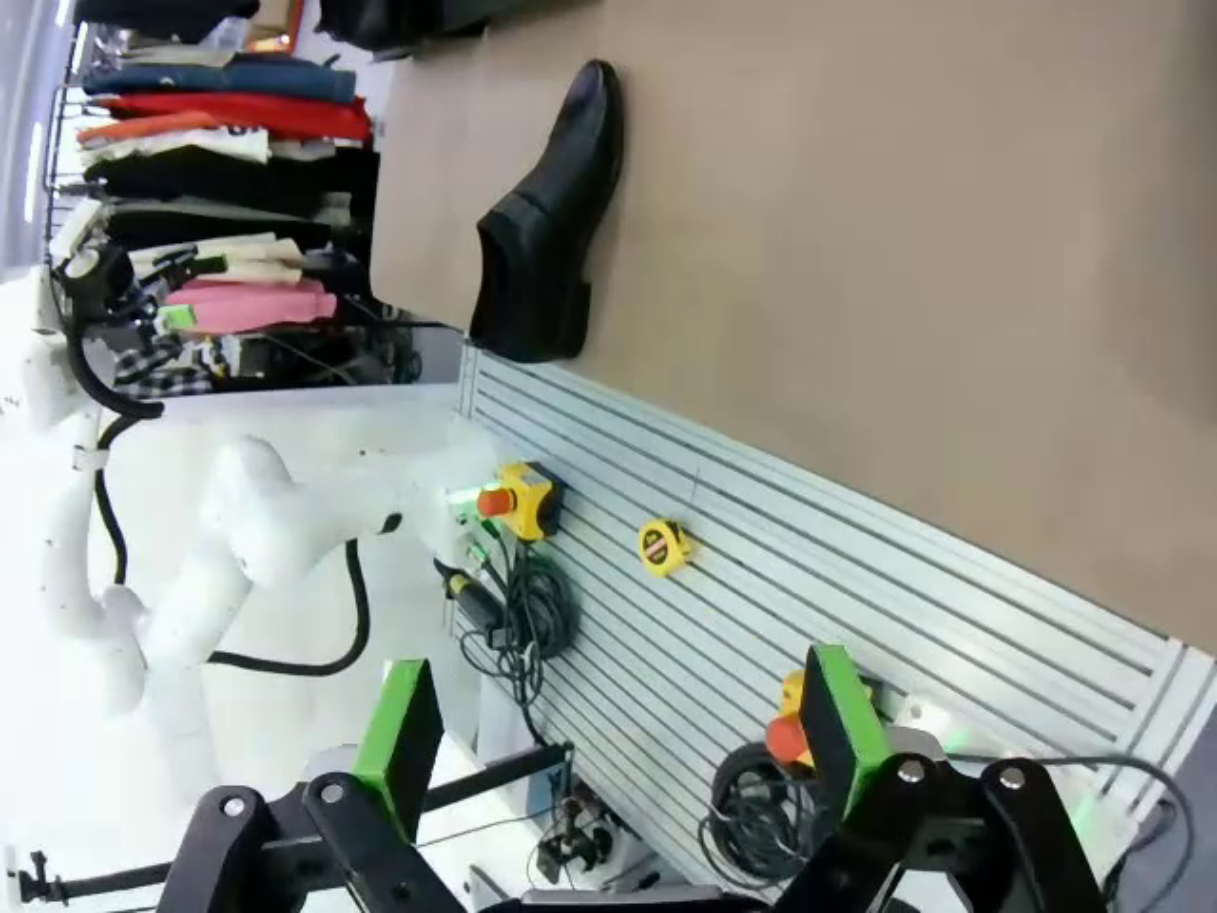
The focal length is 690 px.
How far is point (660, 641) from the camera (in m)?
0.784
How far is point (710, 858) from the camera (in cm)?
70.5
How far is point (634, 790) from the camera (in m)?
0.849
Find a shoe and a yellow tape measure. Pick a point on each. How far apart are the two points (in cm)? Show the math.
Shoe: pixel (529, 318), depth ≈ 56.1 cm
Yellow tape measure: pixel (666, 550), depth ≈ 73.5 cm
Offset across the image ≈ 24.8 cm
Depth offset = 73.5 - 56.1 = 17.4 cm
Total distance = sqrt(offset across the image^2 + depth offset^2) = sqrt(24.8^2 + 17.4^2) = 30.3 cm
